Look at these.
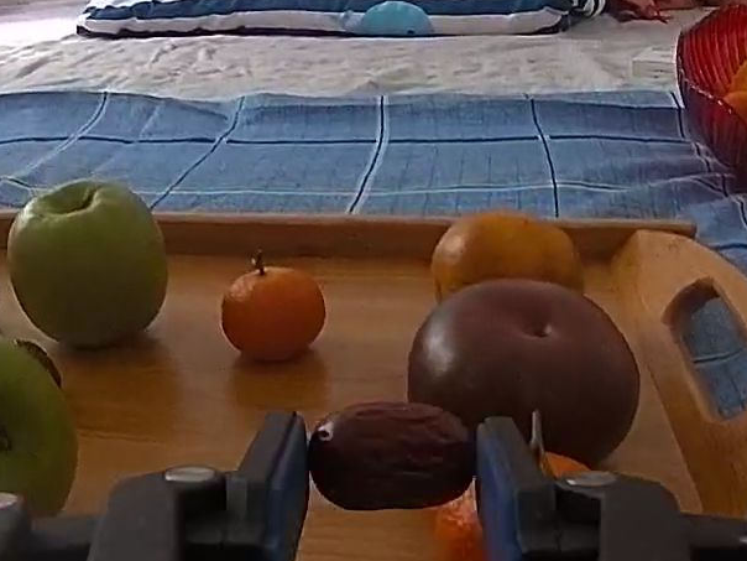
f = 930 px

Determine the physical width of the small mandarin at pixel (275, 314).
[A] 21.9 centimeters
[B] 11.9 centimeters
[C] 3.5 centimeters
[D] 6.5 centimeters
C
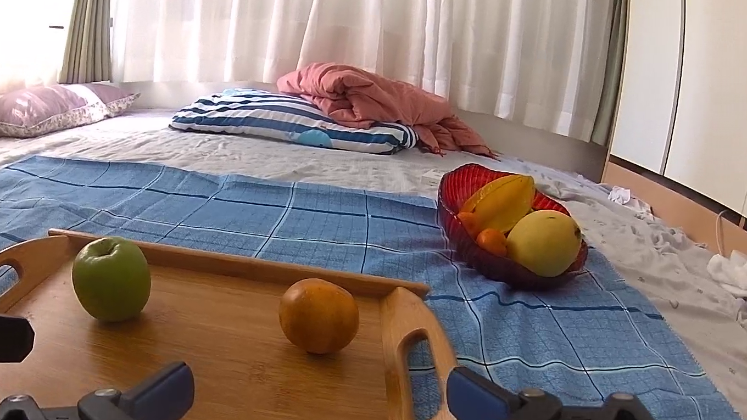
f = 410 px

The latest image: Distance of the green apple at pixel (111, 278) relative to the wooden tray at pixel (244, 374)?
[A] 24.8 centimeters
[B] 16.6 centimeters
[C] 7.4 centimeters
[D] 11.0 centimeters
D
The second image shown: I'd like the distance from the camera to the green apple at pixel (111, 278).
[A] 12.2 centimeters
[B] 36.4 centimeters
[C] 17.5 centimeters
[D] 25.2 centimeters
D
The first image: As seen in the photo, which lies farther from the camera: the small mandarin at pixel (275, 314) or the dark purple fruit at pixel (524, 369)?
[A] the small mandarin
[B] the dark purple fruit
A
